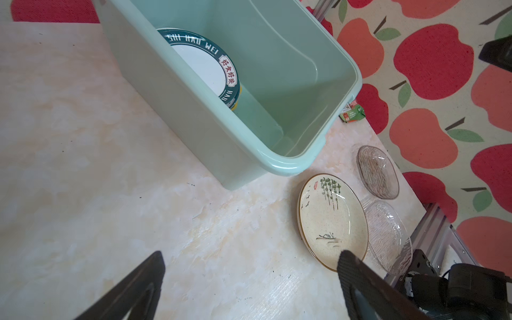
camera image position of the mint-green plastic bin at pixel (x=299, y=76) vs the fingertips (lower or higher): higher
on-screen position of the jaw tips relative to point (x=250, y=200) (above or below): below
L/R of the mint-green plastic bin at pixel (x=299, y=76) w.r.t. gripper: right
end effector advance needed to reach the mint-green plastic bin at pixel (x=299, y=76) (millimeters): 332
